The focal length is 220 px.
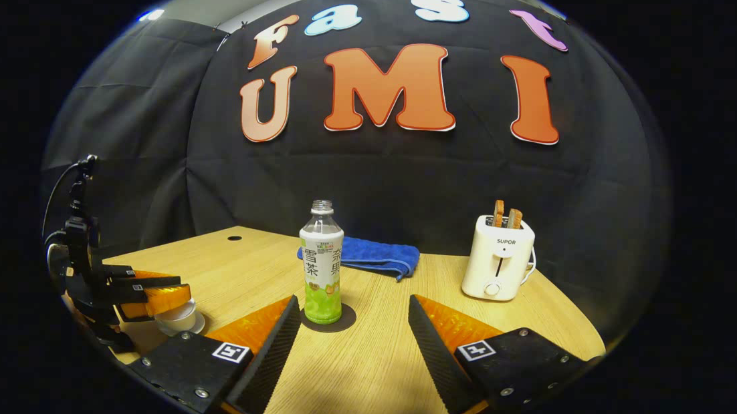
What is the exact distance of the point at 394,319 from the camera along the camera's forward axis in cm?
30.7

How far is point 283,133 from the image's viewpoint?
624mm

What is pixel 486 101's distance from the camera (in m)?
0.417

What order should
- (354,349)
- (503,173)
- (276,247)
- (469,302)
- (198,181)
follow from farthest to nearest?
1. (198,181)
2. (276,247)
3. (503,173)
4. (469,302)
5. (354,349)

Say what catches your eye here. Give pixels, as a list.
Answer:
- water bottle (321, 265)

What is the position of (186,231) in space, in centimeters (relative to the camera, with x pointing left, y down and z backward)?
(84.0, 13.0, -73.4)

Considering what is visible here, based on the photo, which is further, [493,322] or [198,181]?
[198,181]

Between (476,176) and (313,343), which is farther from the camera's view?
(476,176)

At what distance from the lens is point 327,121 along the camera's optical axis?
0.566m

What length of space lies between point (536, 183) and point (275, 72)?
0.931 m

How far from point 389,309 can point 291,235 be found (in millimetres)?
485

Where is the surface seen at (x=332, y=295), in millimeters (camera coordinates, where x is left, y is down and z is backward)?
(49, 141, -277)

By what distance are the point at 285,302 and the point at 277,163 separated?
0.624 m

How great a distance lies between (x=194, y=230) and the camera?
0.785m

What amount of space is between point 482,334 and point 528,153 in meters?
0.521

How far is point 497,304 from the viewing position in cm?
32.2

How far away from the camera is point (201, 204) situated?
0.793m

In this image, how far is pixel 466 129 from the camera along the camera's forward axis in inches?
17.97
